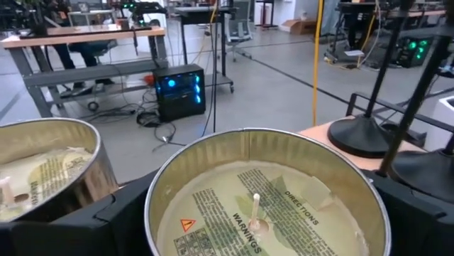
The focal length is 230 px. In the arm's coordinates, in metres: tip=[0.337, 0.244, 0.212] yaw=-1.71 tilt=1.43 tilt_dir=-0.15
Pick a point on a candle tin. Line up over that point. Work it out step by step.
Candle tin: pixel (266, 195)
Going straight down, the gripper lands at: (249, 178)
Gap right in the picture: about 0.007 m
Gap up in the picture: about -0.010 m
Picture right, in the arm's axes = (cos(yaw), sin(yaw)) = (cos(-1.71), sin(-1.71)) = (-0.139, -0.990)
Picture up, in the arm's axes = (-sin(yaw), cos(yaw)) = (0.990, -0.139)
Move = gap right * picture right + gap up * picture up = 0.007 * (-0.139, -0.990) + (-0.010) * (0.990, -0.139) = (-0.011, -0.006) m
New position = tip + move = (0.337, 0.244) + (-0.011, -0.006) = (0.326, 0.238) m
Distance to move = sqrt((-0.011)^2 + (-0.006)^2) = 0.013 m
Lined up before the move (within 0.02 m)? 0.013 < 0.02, so yes
